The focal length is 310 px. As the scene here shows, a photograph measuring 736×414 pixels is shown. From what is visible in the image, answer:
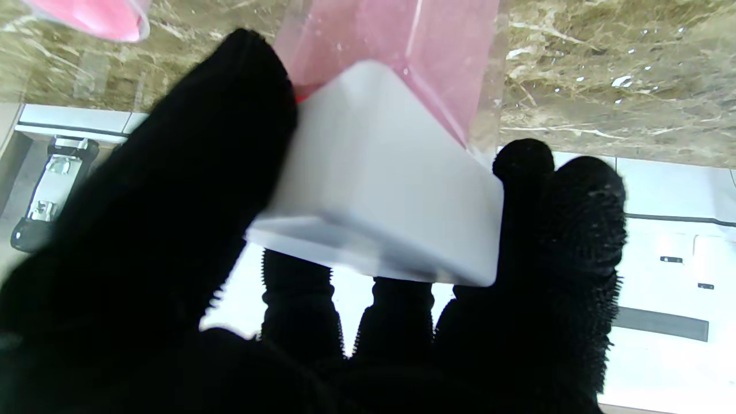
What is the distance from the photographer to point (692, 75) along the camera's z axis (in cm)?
25.9

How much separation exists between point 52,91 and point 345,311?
57.1 cm

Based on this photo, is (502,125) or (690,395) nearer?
(502,125)

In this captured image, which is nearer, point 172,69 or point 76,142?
point 172,69

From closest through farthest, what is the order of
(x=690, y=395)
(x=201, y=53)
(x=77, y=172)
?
(x=201, y=53)
(x=690, y=395)
(x=77, y=172)

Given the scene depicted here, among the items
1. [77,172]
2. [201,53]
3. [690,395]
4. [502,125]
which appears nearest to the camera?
[201,53]

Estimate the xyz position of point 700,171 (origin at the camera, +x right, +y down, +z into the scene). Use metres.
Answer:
(0.574, -0.071, 0.539)

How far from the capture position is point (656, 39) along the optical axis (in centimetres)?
22.8

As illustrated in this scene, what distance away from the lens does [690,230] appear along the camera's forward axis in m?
0.54

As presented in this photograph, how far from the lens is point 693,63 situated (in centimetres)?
24.6

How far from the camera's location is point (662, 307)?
0.52 meters

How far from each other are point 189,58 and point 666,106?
19.38 inches

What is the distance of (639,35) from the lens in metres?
0.23

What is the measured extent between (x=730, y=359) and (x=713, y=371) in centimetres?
3.4

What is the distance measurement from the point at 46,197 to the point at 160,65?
1.548 ft

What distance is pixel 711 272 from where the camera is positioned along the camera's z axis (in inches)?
20.31

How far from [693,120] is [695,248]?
13.35 inches

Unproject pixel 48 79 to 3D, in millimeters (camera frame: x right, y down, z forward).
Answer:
(-455, -185, 431)

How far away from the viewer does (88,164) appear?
605 mm

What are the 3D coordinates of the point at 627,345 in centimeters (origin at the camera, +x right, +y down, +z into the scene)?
(42.1, 22.2, 51.3)

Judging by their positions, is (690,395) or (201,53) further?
(690,395)

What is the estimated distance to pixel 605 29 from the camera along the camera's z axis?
226 mm

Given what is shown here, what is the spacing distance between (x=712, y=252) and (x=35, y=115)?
4.181ft
